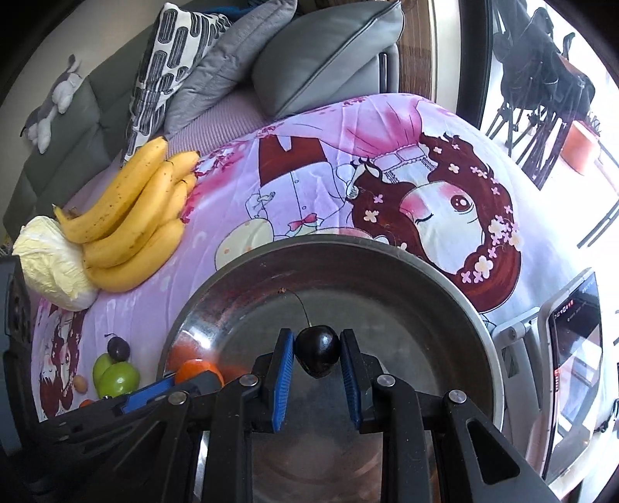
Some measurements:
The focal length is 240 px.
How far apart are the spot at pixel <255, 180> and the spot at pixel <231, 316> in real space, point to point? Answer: About 0.159 metres
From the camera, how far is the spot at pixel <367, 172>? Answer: About 0.219 metres
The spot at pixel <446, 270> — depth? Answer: About 0.157 metres
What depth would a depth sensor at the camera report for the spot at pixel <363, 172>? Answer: About 0.221 metres
